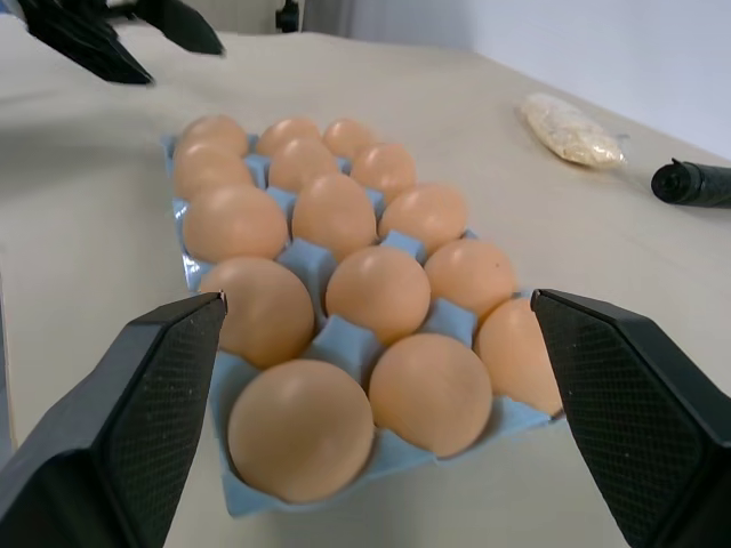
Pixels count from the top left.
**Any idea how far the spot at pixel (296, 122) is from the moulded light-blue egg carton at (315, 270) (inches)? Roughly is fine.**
5 inches

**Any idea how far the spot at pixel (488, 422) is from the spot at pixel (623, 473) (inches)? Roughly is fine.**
3 inches

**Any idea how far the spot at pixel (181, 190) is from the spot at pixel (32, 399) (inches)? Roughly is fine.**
4 inches

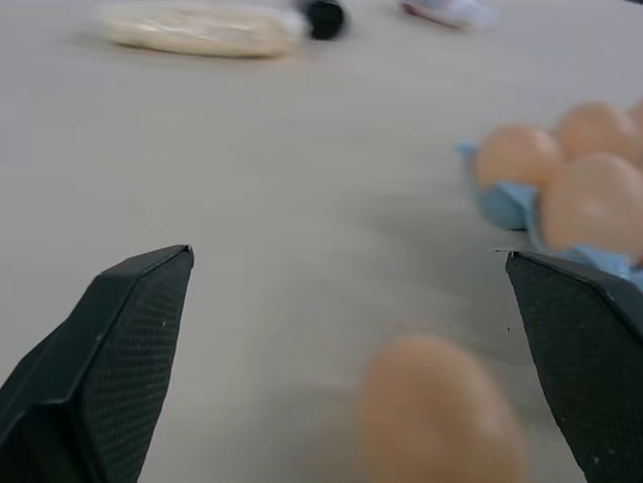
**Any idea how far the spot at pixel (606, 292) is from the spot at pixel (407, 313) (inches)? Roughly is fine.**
4 inches

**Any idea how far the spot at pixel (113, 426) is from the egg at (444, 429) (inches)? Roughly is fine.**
3 inches

